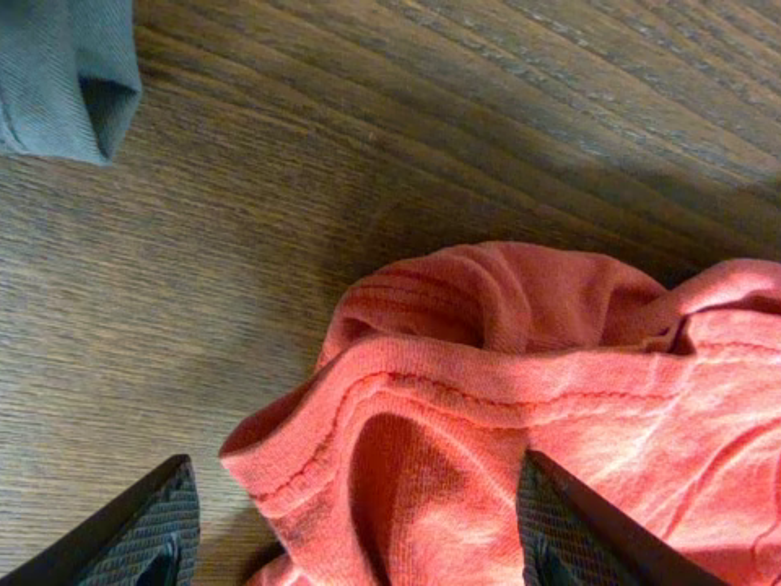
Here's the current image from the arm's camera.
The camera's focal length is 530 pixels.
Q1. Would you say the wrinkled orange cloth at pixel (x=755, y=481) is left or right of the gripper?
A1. Right.

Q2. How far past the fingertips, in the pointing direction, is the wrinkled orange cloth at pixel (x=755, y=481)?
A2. 4.5 centimeters.

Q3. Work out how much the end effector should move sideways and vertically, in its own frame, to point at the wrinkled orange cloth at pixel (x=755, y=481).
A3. Right by 11.9 centimeters and down by 4.6 centimeters.

